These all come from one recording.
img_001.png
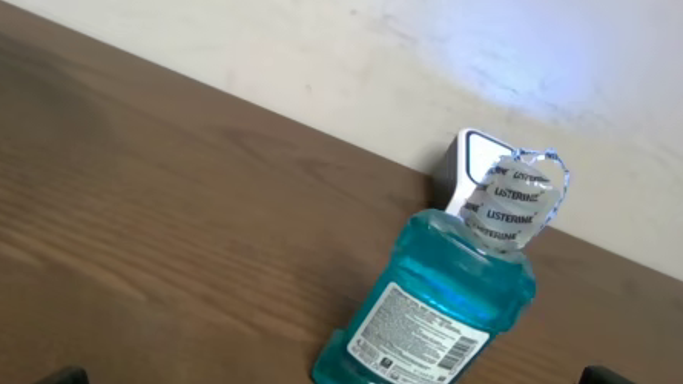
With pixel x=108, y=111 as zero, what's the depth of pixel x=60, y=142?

-67 millimetres.

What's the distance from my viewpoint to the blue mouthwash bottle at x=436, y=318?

248 millimetres.

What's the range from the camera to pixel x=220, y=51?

579 millimetres.

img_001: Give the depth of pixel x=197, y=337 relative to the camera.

292 millimetres.

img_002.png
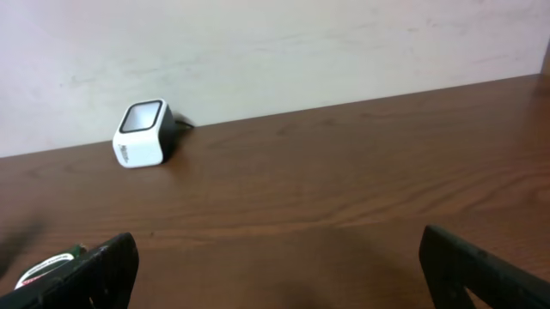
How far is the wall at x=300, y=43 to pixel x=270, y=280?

431 millimetres.

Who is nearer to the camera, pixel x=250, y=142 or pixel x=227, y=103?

Pixel x=250, y=142.

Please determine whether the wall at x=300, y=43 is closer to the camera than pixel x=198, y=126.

Yep.

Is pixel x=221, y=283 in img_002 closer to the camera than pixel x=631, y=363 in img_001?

Yep.

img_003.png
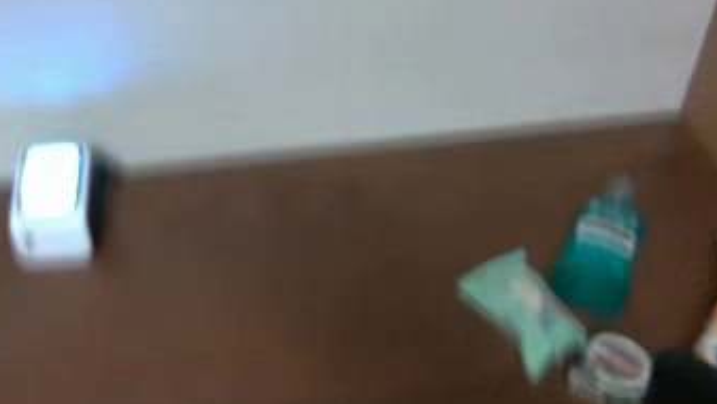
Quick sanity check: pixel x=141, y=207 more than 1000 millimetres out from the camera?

Nope.

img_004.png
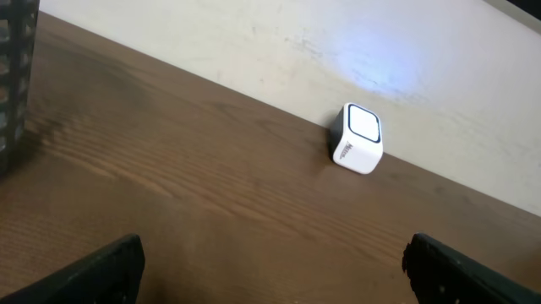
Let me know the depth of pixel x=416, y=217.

493 millimetres.

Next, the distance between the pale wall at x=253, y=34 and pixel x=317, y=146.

258 millimetres.

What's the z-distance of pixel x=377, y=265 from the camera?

353 millimetres.

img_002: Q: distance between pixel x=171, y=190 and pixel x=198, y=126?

226 millimetres.

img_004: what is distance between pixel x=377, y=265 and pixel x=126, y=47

597 millimetres.

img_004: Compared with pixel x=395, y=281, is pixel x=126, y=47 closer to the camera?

Nope.

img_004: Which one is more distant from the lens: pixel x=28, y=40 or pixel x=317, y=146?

Pixel x=317, y=146.

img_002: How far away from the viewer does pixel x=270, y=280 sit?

269 millimetres.

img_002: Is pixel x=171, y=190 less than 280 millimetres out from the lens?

Nope.

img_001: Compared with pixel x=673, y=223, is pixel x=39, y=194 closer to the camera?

Yep.

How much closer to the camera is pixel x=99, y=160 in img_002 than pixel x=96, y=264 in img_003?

228 millimetres.

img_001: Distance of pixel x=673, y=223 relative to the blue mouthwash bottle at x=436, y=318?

614 millimetres.

